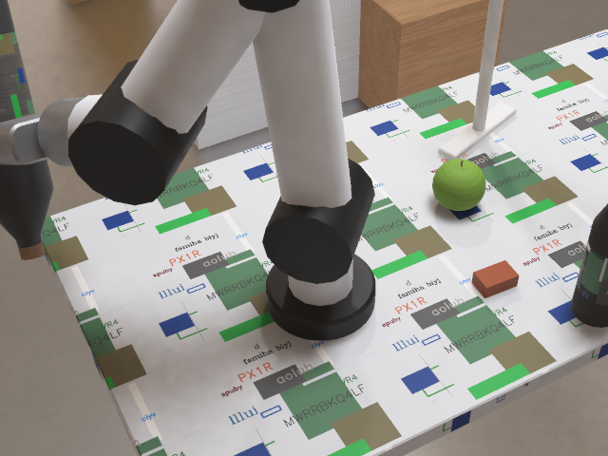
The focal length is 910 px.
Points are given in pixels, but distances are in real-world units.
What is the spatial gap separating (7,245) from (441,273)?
5.731 feet

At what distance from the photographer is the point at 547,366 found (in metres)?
1.06

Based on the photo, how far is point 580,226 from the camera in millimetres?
1231

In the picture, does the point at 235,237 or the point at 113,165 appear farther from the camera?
the point at 235,237

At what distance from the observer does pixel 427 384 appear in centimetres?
104.5

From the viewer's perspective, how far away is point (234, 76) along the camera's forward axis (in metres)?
2.78

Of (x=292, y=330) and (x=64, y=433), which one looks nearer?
(x=292, y=330)

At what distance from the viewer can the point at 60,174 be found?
2818 millimetres

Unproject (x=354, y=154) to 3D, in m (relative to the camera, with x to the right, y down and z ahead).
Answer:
(0.076, -0.109, 1.353)

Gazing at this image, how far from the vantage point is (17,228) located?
3.646ft

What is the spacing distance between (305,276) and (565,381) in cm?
137.2

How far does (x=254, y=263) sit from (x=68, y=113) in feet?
1.12

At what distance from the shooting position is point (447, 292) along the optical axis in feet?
3.77

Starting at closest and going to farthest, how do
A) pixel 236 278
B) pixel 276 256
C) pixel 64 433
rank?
pixel 276 256 → pixel 236 278 → pixel 64 433

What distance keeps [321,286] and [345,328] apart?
0.06 meters

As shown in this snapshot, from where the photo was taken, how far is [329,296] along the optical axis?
1.08 metres

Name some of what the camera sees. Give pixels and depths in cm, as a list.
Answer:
- block (495, 278): 113.7 cm

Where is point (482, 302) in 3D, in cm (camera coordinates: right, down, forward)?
(22.3, 9.3, 113.4)
